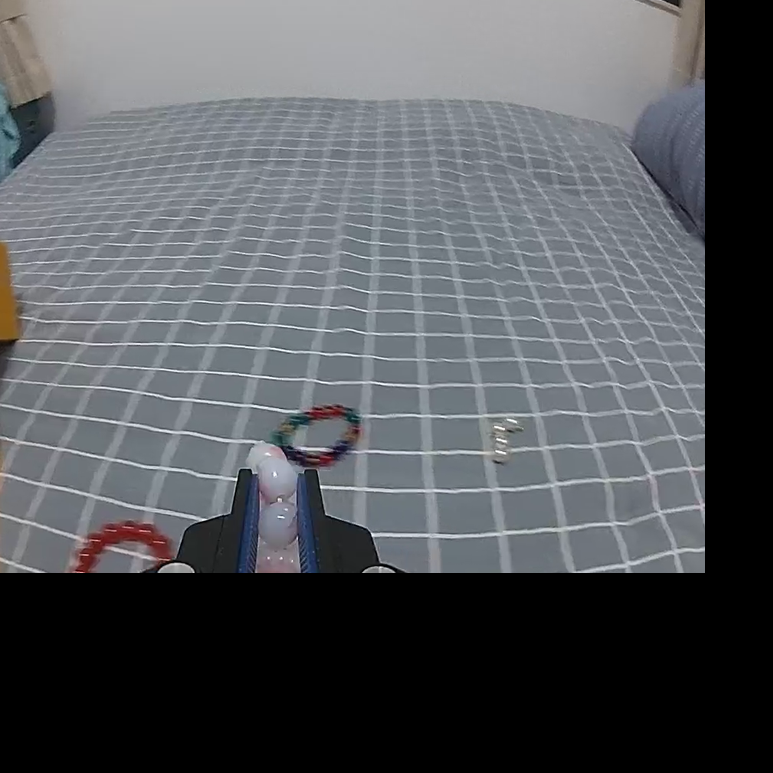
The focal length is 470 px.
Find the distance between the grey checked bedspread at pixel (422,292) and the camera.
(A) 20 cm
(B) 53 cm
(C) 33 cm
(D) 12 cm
B
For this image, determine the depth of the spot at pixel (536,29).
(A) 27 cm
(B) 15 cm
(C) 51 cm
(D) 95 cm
D
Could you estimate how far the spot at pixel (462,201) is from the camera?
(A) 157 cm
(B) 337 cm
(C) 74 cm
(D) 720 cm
C
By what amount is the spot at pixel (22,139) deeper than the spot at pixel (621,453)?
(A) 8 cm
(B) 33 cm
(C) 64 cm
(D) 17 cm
C
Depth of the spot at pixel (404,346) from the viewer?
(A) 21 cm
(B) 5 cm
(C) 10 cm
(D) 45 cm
D
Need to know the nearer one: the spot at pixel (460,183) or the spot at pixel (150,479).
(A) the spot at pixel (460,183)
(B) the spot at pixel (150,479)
B
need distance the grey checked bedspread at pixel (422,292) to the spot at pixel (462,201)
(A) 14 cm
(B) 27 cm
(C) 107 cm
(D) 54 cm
B
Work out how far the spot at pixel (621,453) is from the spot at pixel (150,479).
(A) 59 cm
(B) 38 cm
B
